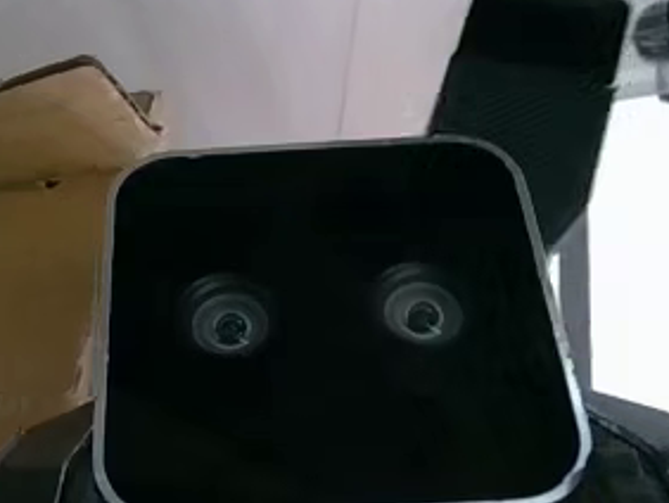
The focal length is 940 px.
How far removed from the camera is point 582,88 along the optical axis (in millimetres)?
170

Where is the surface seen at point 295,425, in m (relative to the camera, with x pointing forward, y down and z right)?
(0.083, 0.016, -0.004)

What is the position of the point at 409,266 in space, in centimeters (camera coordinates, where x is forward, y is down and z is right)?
(9.4, 0.2, 0.7)

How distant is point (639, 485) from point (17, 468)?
5.1 centimetres

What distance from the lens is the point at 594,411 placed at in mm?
87

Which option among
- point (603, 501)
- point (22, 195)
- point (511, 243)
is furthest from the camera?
point (22, 195)

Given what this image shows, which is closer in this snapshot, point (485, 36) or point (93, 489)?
point (93, 489)

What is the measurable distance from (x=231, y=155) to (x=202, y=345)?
0.02 meters

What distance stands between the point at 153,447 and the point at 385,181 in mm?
37

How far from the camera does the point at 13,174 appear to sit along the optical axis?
0.17 m

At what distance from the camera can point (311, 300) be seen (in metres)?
0.09

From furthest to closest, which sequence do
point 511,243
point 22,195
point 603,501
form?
point 22,195 → point 511,243 → point 603,501

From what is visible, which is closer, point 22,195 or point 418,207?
point 418,207

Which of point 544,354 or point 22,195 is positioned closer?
point 544,354

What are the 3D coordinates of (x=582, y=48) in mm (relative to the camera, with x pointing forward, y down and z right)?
(171, -34, 42)

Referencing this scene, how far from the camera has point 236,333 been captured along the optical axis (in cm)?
8.9

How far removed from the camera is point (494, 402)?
0.09m

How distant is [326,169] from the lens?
9.9 cm

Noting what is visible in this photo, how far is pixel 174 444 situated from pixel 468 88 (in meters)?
0.11

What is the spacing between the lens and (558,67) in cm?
17.2

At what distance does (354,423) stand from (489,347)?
0.049 feet

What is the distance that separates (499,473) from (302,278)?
0.03 meters

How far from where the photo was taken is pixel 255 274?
93 millimetres
